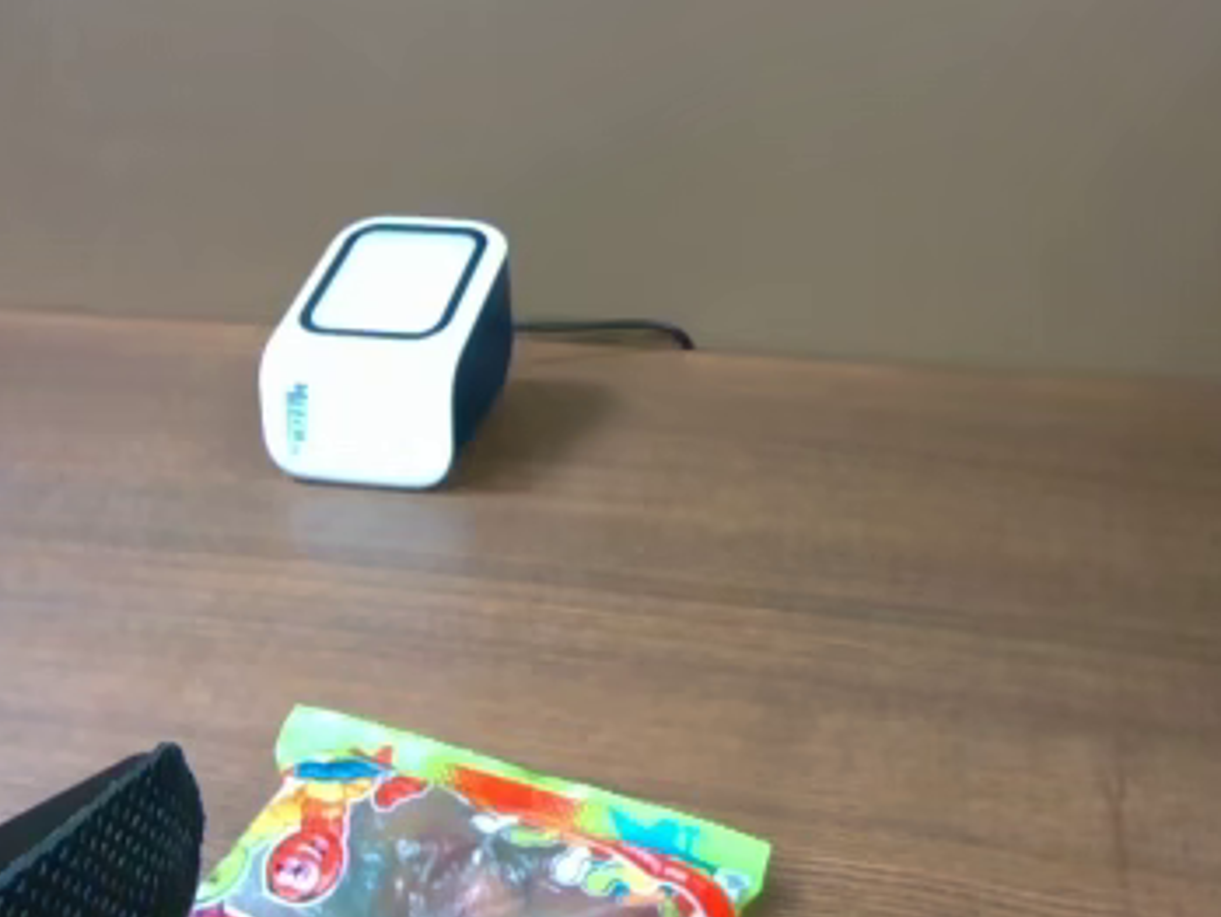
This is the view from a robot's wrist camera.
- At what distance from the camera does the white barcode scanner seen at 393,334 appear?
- 19.4 inches.
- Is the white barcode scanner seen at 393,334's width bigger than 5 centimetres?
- Yes.
